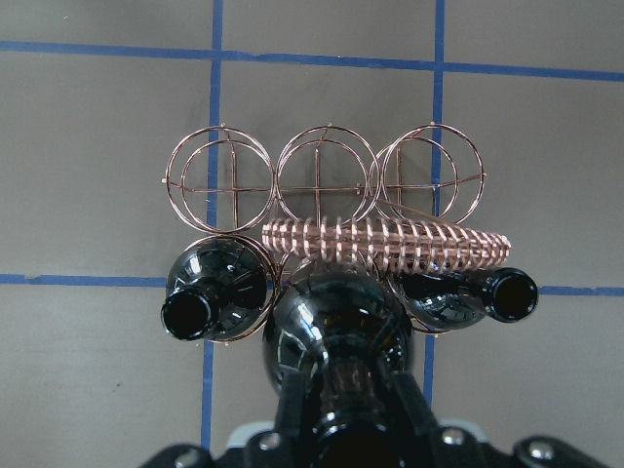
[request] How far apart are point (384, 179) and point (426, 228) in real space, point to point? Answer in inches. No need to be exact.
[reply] It's about 13 in.
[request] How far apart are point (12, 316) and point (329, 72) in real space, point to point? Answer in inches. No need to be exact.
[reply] It's about 16 in.
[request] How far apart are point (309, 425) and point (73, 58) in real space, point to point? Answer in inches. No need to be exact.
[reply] It's about 19 in.
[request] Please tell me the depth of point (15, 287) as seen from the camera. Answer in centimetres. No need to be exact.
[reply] Somewhere near 46 cm.
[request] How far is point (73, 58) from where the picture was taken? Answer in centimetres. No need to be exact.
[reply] Maybe 46 cm.
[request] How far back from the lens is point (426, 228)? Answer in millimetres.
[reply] Roughly 163 mm from the viewpoint.
